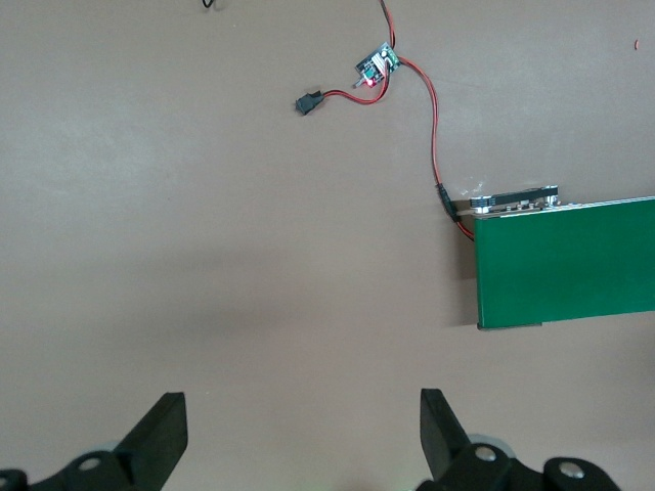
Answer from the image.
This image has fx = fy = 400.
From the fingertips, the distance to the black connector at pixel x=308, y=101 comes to 44.7 centimetres.
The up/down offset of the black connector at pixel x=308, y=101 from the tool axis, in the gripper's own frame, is 22.7 centimetres up.
